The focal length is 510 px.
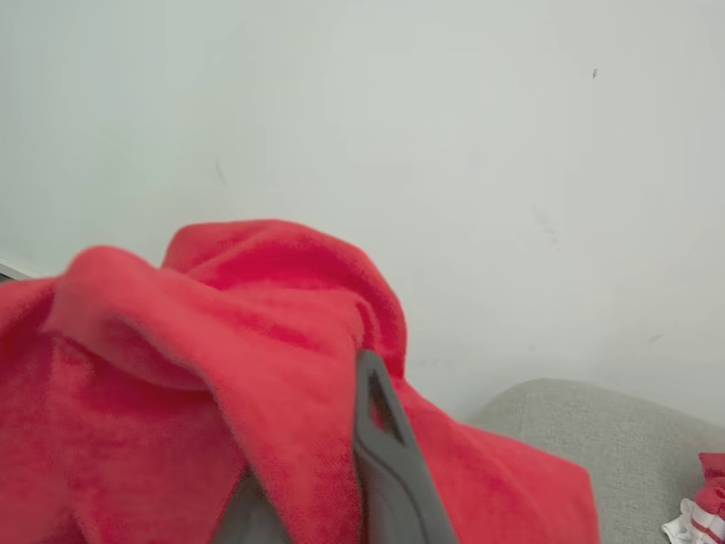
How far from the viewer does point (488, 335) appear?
66.2 centimetres

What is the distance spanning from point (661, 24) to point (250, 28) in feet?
1.408

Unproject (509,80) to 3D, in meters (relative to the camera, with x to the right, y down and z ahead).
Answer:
(0.150, -0.196, 0.553)

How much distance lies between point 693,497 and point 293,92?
571 millimetres

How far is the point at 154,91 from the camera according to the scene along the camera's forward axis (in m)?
0.692

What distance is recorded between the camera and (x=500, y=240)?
61.3cm

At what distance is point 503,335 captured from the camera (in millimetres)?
655

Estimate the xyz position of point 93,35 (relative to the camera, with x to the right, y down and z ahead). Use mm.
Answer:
(-359, -313, 691)

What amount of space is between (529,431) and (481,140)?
0.318 metres

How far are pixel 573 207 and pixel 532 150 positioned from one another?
78 mm

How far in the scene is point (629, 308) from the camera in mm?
591

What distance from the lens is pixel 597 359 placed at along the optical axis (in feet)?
2.052

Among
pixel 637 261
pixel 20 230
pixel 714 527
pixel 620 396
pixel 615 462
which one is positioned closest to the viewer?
pixel 714 527

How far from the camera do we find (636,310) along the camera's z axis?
58.9 cm

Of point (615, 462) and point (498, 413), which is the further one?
point (498, 413)

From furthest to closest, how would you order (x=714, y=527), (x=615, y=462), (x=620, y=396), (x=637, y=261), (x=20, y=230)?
(x=20, y=230), (x=637, y=261), (x=620, y=396), (x=615, y=462), (x=714, y=527)

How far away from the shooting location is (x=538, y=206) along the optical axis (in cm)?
58.6

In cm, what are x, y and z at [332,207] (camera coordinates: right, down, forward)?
(-4.1, -8.3, 67.0)

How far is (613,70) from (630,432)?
0.345m

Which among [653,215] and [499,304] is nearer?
[653,215]

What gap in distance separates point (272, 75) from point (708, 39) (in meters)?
0.449

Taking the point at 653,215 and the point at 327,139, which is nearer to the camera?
the point at 653,215

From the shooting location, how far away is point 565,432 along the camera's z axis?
42.5 cm
